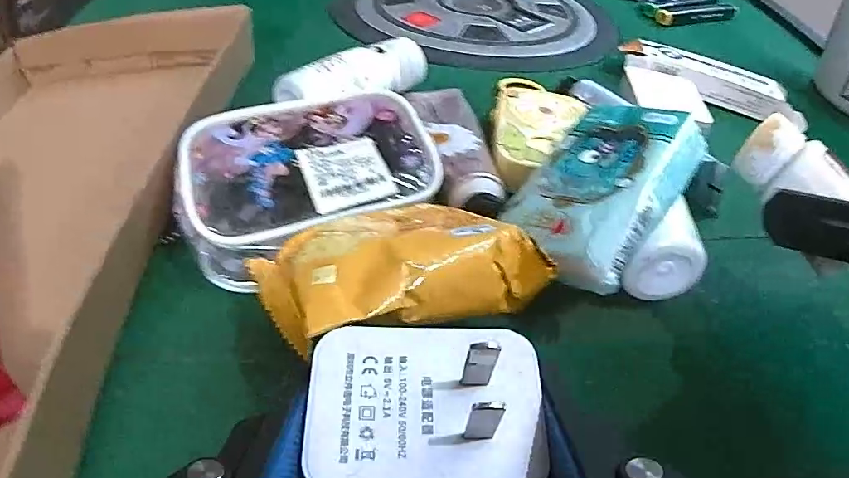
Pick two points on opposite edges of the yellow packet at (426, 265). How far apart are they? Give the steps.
True size ≈ 8.1 cm
Opposite edges: (261, 301), (533, 242)
Apparent size = √((533 − 261)² + (301 − 242)²) = 278 px
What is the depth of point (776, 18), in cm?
47.2
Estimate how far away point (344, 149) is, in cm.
19.1
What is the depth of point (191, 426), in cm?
14.2
